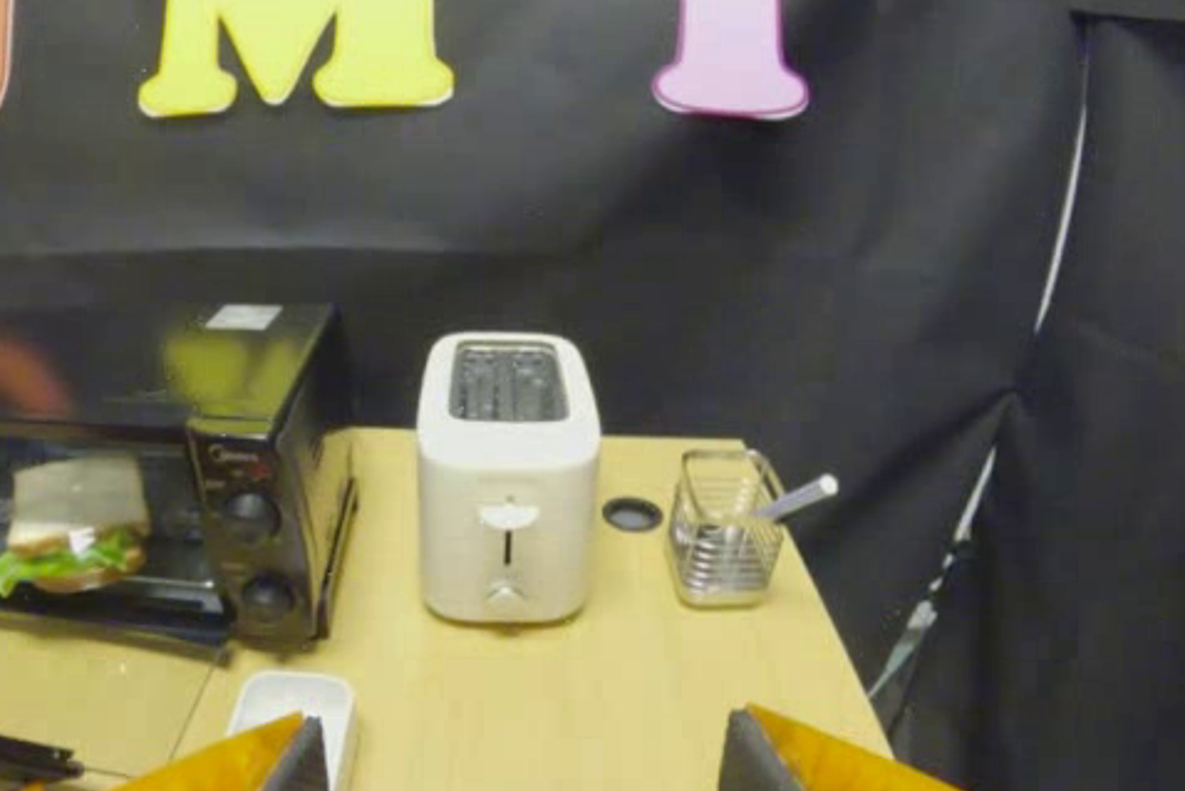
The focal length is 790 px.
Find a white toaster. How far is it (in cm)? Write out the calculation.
Pixel: (511, 435)
Edges: (420, 478), (596, 478)
Apparent size = 596 - 420 = 176 px
True size: about 11.2 cm
Distance = focal length * true size / apparent size = 790 * 11.2 / 176 = 50.3 cm
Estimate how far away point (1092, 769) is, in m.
0.58
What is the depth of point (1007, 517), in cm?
83.4
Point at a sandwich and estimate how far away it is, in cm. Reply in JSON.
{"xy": [80, 521], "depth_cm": 51.2}
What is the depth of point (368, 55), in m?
0.74
